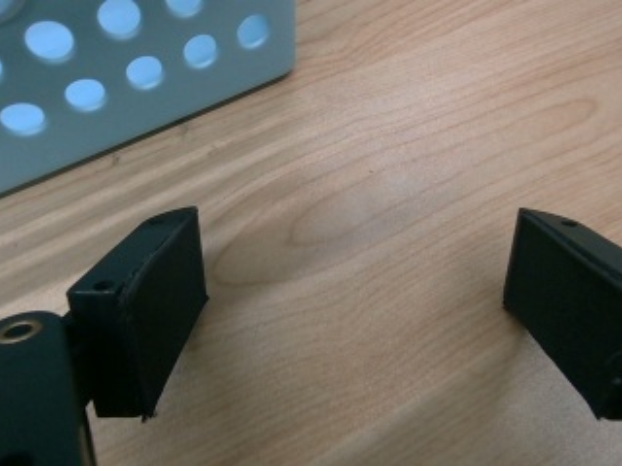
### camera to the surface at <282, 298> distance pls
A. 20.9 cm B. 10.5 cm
B.

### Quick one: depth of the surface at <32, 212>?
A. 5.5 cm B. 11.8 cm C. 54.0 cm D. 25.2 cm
B.

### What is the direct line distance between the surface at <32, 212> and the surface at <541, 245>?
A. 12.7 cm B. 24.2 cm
A.

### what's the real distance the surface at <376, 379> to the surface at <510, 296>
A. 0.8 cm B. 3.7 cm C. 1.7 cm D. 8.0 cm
B.

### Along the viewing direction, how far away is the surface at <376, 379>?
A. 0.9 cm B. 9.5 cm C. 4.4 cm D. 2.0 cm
B.

